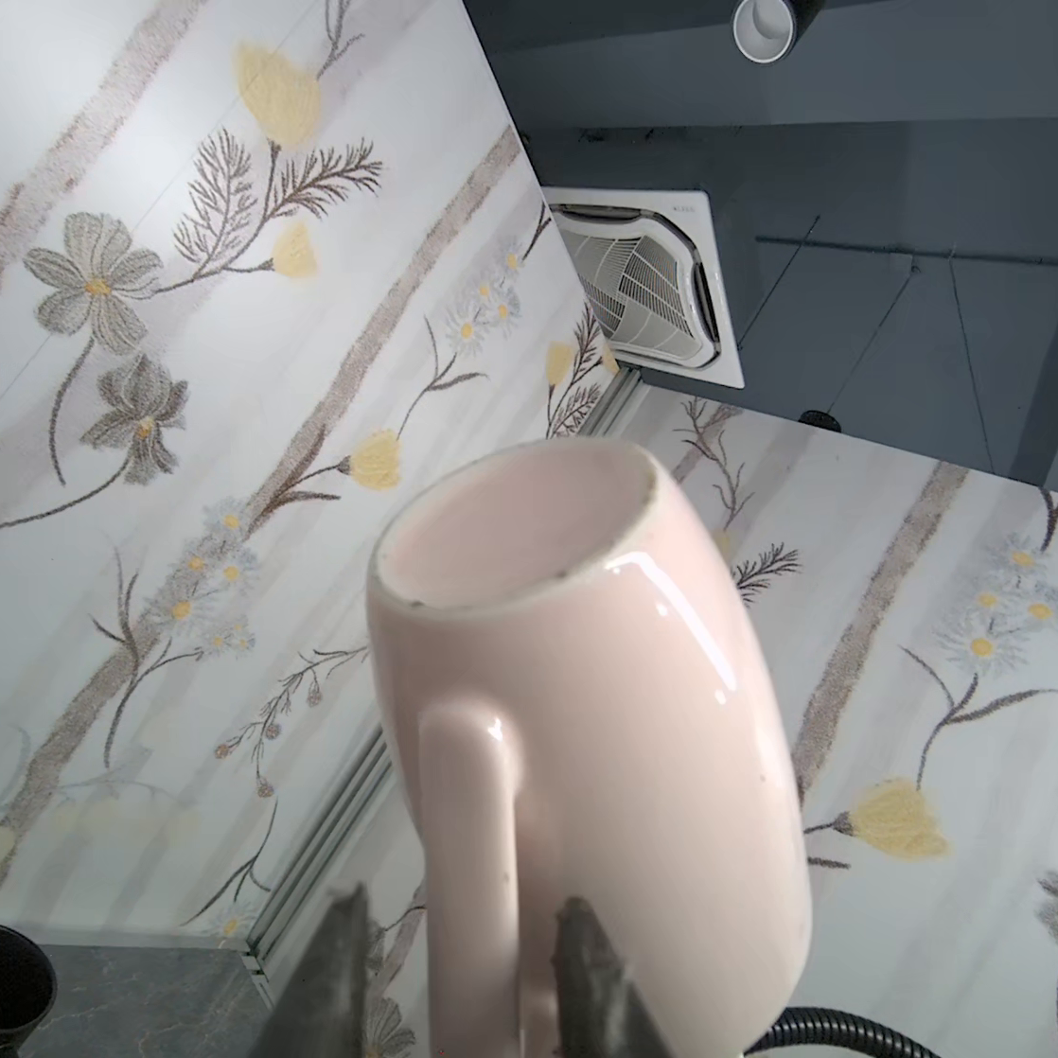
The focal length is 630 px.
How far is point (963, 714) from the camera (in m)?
0.629
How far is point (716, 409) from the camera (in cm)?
91.6
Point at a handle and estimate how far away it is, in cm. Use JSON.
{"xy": [470, 940], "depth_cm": 7.8}
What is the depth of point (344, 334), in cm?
67.2
